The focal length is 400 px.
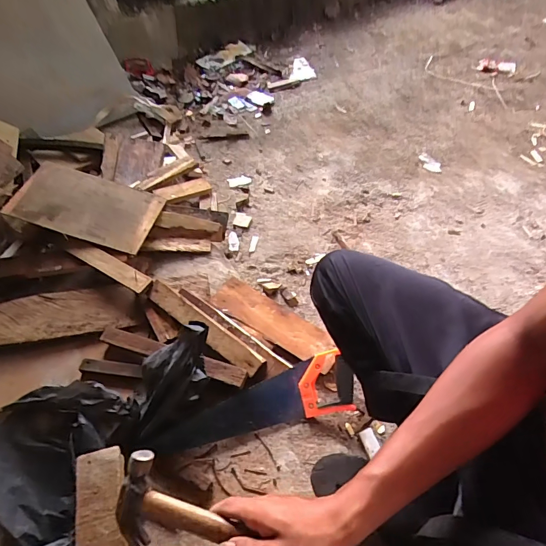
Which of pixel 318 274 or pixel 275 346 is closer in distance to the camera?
pixel 318 274

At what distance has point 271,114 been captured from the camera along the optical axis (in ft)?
4.990

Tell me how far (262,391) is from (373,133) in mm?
1071

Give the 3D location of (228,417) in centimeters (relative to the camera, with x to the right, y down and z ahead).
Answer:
(-8.9, 29.0, 79.2)

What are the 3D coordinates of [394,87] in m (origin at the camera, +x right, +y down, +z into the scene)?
(0.492, -0.748, 1.609)

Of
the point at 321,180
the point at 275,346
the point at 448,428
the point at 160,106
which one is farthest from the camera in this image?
the point at 160,106

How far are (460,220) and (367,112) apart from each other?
0.613 meters

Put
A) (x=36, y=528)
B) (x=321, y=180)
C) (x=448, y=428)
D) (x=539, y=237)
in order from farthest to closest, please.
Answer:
(x=321, y=180) → (x=539, y=237) → (x=36, y=528) → (x=448, y=428)

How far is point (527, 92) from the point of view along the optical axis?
5.188ft

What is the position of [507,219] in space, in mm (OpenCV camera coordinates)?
(672, -153, 1129)

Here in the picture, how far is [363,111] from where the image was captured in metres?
1.500

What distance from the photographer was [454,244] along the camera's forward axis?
1.078m

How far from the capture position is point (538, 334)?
34.9 centimetres

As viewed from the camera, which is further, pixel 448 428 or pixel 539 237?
pixel 539 237

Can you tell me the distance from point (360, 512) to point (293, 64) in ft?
5.772

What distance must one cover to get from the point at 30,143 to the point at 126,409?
3.140ft

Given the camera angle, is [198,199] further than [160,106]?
No

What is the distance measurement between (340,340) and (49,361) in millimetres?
624

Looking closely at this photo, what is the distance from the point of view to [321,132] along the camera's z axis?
146.4cm

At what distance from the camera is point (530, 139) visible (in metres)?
1.377

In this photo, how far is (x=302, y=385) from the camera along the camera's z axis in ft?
2.502

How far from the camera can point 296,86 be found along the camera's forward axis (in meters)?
1.650

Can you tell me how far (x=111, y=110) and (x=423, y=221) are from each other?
110.9 centimetres
